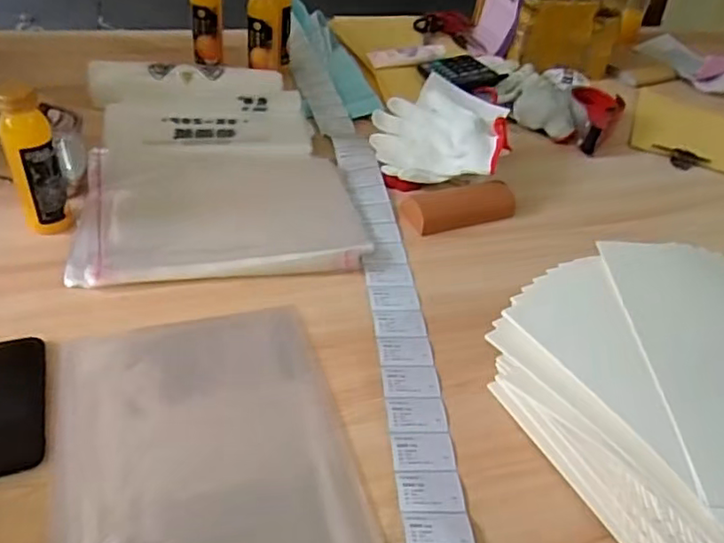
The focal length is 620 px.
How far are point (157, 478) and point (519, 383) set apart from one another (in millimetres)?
332

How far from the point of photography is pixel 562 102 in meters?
1.046

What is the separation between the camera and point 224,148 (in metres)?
0.888

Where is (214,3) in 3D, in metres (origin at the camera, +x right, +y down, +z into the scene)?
(-0.242, -0.438, 1.014)

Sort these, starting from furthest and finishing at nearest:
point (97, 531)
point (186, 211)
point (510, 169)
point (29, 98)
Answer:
1. point (510, 169)
2. point (186, 211)
3. point (29, 98)
4. point (97, 531)

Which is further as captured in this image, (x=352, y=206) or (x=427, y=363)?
(x=352, y=206)

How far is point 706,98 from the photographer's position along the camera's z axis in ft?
3.933

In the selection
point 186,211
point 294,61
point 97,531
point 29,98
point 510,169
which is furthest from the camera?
point 294,61

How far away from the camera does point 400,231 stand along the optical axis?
0.822m

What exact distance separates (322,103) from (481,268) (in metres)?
0.445

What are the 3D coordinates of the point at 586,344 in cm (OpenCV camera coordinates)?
(19.8, 6.4, 54.5)

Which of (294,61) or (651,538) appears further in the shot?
(294,61)

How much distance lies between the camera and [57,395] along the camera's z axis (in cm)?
57.3

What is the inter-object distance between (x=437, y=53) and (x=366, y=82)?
0.156m

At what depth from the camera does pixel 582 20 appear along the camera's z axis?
1.140 meters

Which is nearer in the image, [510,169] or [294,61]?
[510,169]

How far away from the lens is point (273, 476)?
54.7cm

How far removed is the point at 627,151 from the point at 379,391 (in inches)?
26.71

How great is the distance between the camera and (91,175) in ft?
2.649

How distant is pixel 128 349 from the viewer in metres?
0.616

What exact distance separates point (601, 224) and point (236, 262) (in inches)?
20.05

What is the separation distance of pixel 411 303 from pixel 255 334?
188 millimetres

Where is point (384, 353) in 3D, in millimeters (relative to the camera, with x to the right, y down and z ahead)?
(24, 88, 665)
